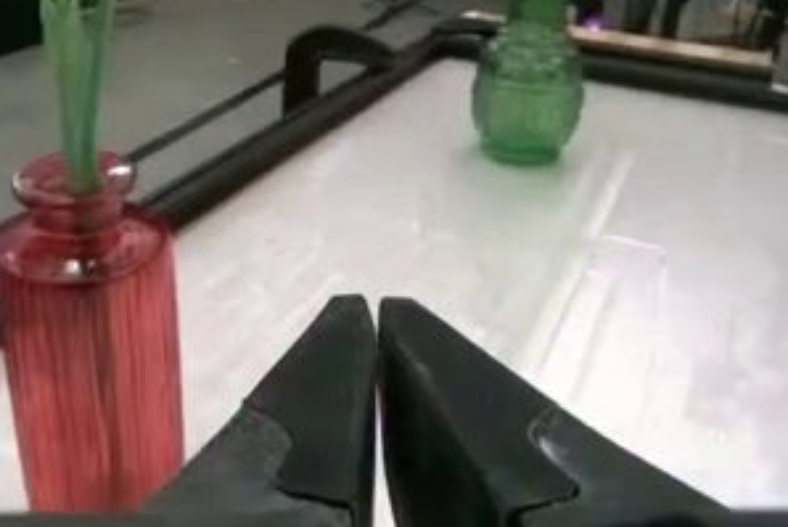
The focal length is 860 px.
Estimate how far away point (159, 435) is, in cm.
27.3
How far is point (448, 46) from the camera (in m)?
0.807
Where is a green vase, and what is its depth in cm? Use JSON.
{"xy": [530, 80], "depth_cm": 55.4}
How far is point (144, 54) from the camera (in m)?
3.760
